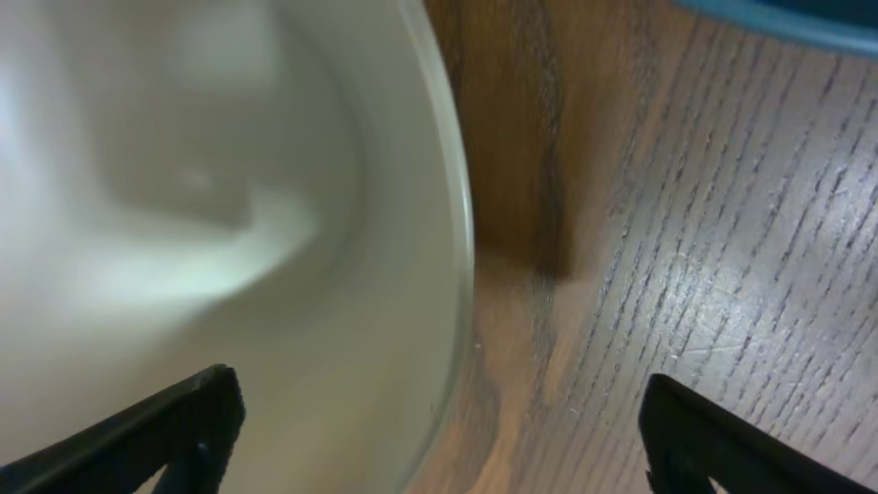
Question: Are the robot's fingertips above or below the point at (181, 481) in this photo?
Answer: Above.

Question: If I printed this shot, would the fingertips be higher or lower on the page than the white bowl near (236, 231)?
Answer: Lower.

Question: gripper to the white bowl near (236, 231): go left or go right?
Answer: left

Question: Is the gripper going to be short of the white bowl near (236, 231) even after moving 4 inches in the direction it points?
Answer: No.

